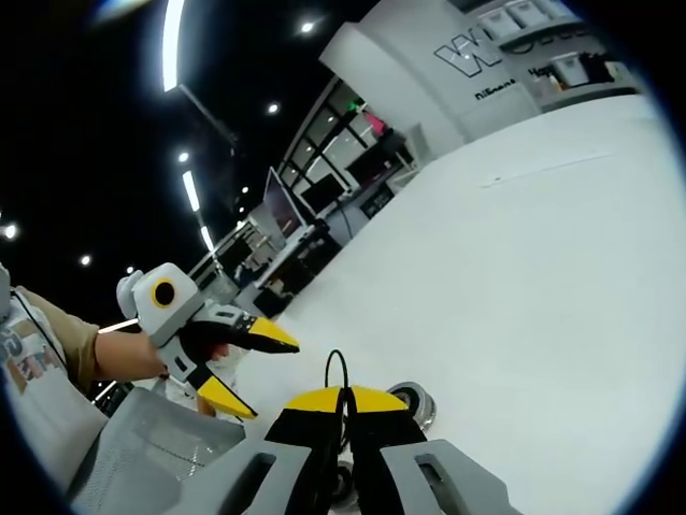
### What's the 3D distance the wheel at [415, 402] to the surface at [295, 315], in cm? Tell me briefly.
Estimated: 41.2 cm.

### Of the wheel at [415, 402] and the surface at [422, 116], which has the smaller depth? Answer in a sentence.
The wheel at [415, 402] sits closer.

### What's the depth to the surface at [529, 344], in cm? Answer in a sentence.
It's roughly 11.0 cm from the lens.

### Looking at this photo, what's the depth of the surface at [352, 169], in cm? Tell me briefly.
Roughly 302.4 cm from the viewpoint.

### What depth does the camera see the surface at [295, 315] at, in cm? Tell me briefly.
50.2 cm from the camera.

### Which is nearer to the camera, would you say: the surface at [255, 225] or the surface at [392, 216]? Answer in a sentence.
That's the surface at [392, 216].

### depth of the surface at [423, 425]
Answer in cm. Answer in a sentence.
I'd say 11.2 cm.

